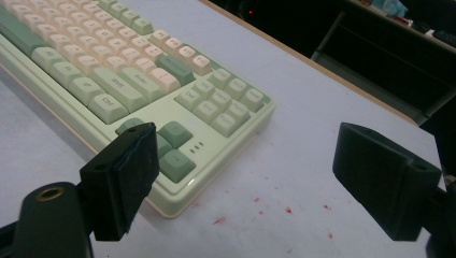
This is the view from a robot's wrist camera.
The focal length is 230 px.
Could you tell me the width of the Ctrl key at (107,108)? A rough figure will do.
=> 2 cm
The Ctrl key at (107,108) and the keyboard at (116,75): which is further from the camera?
=> the keyboard
